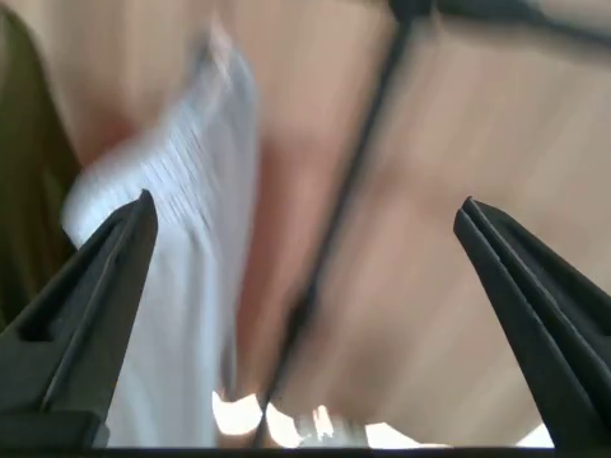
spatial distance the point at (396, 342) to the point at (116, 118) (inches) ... 30.2
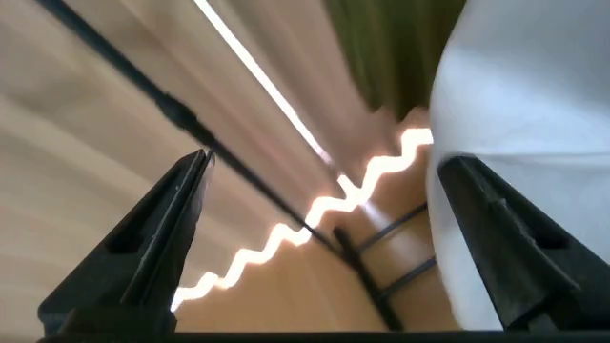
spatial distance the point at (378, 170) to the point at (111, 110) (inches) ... 34.4
